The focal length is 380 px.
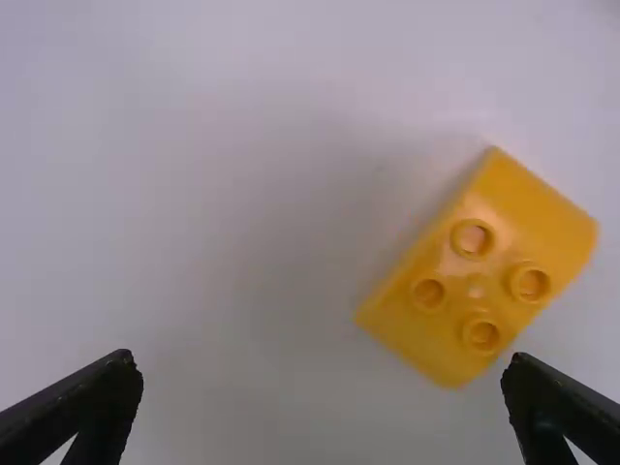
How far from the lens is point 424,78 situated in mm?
105

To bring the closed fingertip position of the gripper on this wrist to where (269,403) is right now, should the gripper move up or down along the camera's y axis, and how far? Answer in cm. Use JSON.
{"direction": "down", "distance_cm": 2.2}

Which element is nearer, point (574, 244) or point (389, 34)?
point (574, 244)

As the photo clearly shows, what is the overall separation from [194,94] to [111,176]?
0.130 ft

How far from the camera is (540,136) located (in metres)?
0.103

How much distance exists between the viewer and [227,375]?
12.8 centimetres

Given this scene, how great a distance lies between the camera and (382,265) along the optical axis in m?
0.114

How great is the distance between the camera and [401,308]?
0.309 ft

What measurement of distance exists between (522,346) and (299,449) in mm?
79

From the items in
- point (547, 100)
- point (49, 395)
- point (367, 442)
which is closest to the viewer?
point (49, 395)

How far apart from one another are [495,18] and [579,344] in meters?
0.094

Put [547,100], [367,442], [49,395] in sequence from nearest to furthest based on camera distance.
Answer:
[49,395] < [547,100] < [367,442]

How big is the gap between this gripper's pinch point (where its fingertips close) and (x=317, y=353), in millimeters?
27

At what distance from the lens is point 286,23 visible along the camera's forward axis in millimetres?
110

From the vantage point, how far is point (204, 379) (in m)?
0.130

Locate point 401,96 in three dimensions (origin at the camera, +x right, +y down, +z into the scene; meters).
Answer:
(0.024, -0.040, 0.107)

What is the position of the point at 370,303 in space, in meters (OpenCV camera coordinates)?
(0.014, 0.018, 0.099)

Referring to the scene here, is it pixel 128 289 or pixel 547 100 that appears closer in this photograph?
pixel 547 100

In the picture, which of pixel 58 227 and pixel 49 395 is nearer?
pixel 49 395

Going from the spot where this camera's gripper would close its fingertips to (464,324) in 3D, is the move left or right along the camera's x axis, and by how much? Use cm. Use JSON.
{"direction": "right", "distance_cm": 3.5}

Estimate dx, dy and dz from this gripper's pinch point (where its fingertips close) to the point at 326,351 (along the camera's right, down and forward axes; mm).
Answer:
(2, 2, 26)

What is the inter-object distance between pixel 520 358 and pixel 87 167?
0.141 meters

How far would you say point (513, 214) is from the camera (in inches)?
3.38

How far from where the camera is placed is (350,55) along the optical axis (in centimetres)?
10.8

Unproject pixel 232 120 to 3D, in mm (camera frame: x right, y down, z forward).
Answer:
(-27, -36, 116)

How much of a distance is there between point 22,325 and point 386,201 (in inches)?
5.50
